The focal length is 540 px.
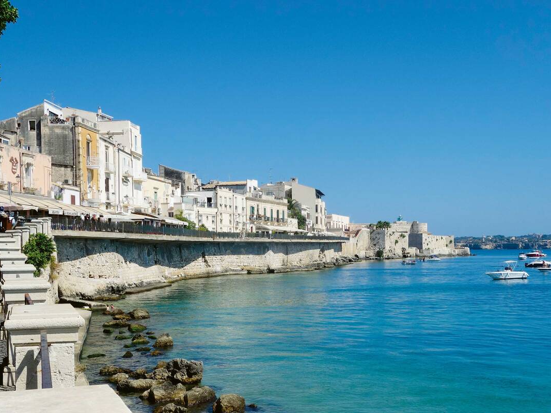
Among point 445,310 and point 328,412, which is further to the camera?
point 445,310

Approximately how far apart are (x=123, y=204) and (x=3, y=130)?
452 inches

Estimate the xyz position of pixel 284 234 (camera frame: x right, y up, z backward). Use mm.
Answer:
(1352, -4014, -78864)

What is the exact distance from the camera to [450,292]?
5156 cm

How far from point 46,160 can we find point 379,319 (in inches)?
1022

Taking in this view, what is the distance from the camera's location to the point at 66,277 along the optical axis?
1306 inches

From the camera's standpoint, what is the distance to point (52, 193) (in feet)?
131

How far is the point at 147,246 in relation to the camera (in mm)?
46906

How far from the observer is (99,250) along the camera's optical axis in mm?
37671

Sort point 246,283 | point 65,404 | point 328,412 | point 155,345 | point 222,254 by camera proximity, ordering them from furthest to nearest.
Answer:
point 222,254
point 246,283
point 155,345
point 328,412
point 65,404

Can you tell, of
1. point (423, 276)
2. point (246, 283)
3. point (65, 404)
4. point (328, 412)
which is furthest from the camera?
point (423, 276)

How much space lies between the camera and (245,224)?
257 ft

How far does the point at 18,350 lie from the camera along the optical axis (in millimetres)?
5509

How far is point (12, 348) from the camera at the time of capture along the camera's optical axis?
6.00 m

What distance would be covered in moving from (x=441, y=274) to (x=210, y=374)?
64.8 metres

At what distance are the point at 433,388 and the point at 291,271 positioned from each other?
54.4 m

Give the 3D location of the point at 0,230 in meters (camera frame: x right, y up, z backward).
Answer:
(-14.66, -1.28, -29.11)

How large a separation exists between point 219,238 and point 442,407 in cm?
4376

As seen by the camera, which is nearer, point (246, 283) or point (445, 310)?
point (445, 310)

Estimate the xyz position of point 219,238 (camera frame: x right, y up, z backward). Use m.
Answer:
(-6.04, -3.49, -58.84)

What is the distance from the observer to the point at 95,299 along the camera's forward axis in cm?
3441

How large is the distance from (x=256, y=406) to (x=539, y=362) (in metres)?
13.0

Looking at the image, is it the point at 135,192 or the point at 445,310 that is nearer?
the point at 445,310
